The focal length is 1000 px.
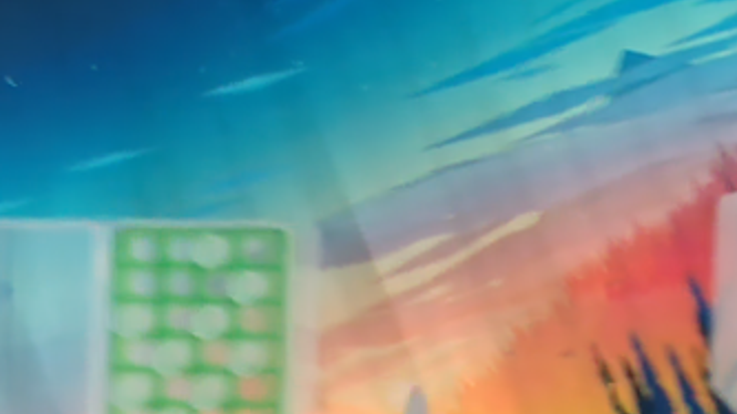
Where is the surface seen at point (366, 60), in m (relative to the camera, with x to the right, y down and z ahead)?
(-0.001, -0.090, 0.614)

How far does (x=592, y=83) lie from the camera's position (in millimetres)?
602

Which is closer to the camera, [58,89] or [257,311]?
[257,311]

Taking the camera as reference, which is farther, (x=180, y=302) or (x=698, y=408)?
(x=698, y=408)

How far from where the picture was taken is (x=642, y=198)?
59.9 cm

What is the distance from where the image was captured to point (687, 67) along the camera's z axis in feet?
1.96

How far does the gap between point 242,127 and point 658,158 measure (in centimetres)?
25.5

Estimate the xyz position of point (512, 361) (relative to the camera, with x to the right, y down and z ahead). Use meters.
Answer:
(0.088, 0.095, 0.607)

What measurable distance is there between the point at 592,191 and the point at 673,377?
0.12m

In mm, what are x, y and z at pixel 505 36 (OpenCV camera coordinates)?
(84, -104, 606)

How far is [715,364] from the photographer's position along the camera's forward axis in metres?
0.59

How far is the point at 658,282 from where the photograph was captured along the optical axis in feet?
1.96

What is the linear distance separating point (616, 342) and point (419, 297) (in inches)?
4.84

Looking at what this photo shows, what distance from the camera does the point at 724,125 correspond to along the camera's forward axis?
594 mm

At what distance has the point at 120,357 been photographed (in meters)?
0.49

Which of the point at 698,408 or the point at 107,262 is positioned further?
the point at 698,408

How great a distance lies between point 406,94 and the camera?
61.2cm

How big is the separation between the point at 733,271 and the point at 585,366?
0.11 metres

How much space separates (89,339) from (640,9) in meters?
0.39

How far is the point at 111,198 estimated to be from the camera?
0.63 m

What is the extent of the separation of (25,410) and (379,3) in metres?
0.32
